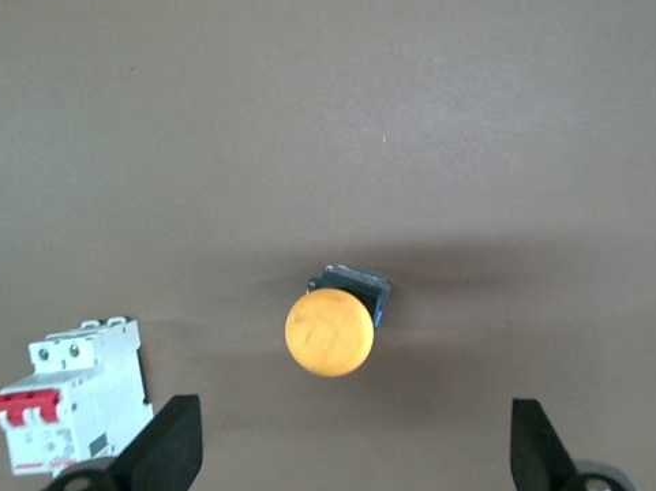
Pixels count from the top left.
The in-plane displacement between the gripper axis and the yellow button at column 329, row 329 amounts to 2 centimeters to the left and 0 centimeters up.
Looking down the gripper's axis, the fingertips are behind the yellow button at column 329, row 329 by 7 centimeters.
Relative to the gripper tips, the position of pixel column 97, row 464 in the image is lower.
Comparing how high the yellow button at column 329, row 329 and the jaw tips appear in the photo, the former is higher.
